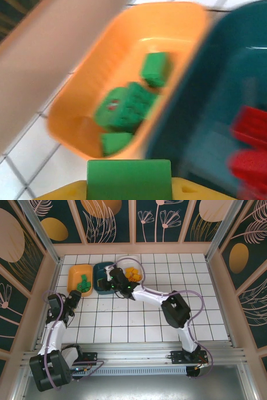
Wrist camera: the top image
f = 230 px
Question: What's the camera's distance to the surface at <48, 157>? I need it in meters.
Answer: 0.360 meters.

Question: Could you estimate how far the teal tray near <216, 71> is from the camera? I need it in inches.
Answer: 11.4 inches.

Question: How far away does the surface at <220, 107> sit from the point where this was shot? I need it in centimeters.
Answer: 27.7 centimeters.

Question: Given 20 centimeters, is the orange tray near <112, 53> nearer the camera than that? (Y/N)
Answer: N.

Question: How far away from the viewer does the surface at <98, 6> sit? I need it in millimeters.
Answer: 542 millimeters.

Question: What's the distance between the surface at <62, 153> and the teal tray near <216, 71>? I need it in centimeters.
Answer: 25.3 centimeters.

